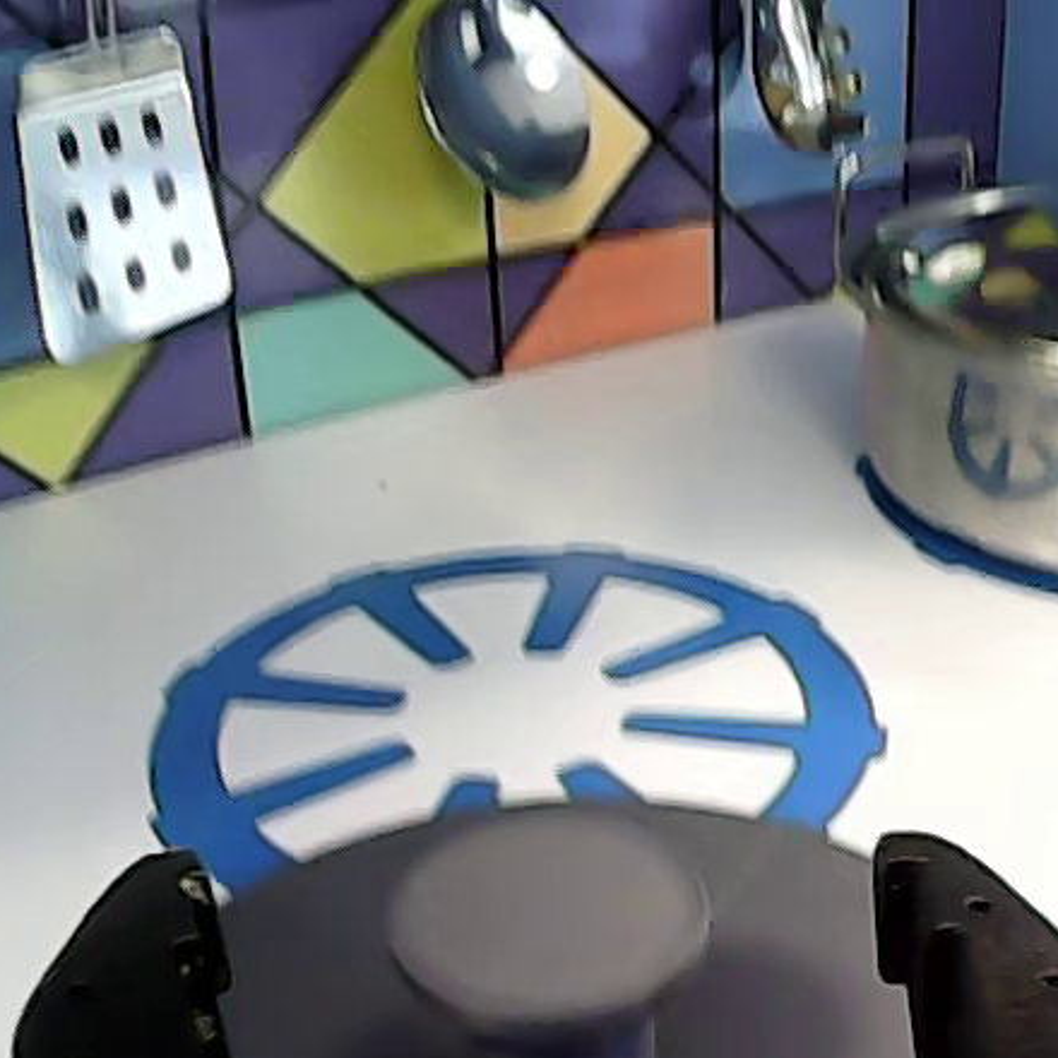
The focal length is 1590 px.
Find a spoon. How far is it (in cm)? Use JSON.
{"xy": [503, 94], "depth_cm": 26.4}
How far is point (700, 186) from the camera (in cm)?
33.1
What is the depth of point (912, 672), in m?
0.211
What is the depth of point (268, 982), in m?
0.149
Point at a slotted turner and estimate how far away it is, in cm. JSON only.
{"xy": [131, 260], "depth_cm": 24.9}
